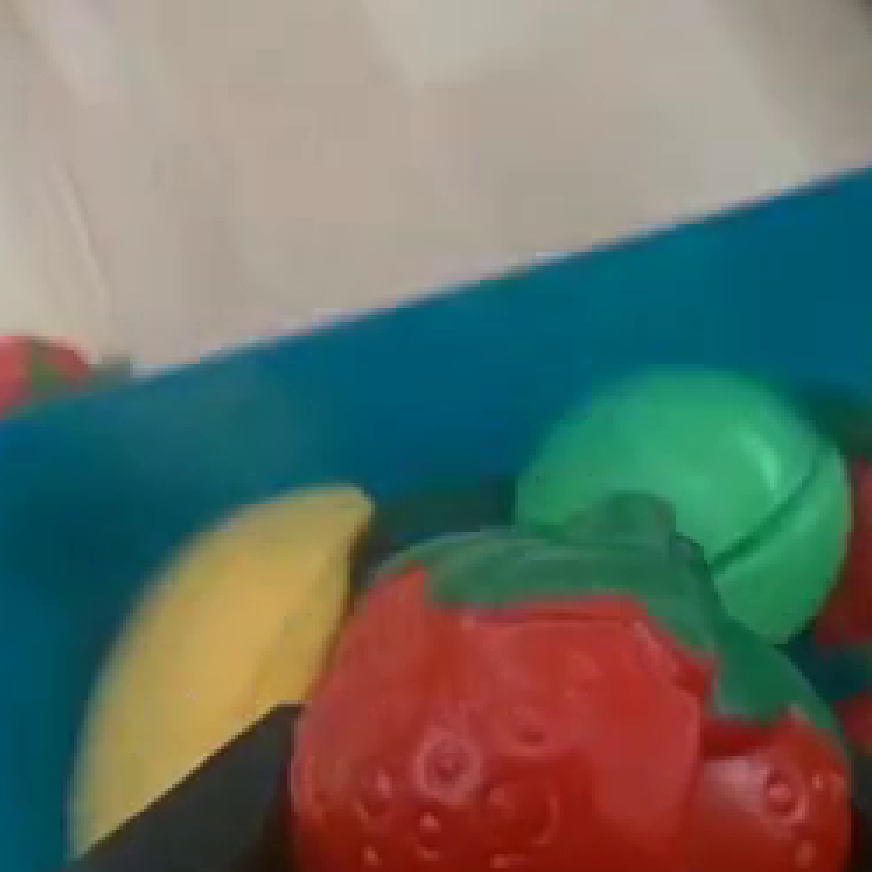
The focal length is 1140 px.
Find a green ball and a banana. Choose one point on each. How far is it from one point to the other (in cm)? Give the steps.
Green ball: pixel (691, 439), depth ~ 16.8 cm
Banana: pixel (232, 621), depth ~ 15.2 cm
Offset in the image plane ~ 7.0 cm
Depth offset = 16.8 - 15.2 = 1.6 cm
Distance = sqrt(offset in the image plane**2 + depth offset**2) = sqrt(7.0**2 + 1.6**2) = 7.2 cm
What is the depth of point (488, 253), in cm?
22.4
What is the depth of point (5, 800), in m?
0.140
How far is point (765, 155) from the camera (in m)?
0.238
